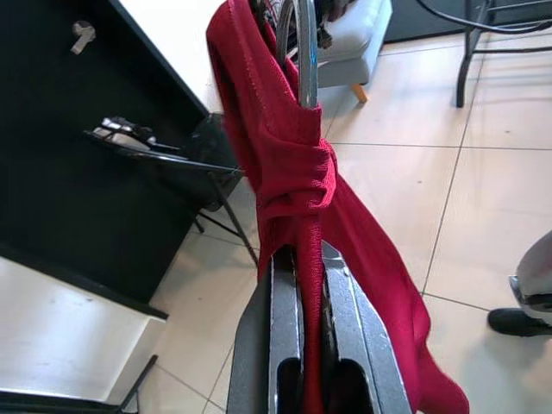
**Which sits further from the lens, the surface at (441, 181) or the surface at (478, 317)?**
surface at (441, 181)

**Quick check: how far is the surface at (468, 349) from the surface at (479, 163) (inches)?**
23.2

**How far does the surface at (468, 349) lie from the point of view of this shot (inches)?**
34.5

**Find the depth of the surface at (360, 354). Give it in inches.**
2.6

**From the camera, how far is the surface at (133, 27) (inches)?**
43.1

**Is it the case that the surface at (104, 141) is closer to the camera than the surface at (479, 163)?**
yes

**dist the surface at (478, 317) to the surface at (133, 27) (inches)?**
51.7

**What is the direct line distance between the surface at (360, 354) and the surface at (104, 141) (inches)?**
38.5

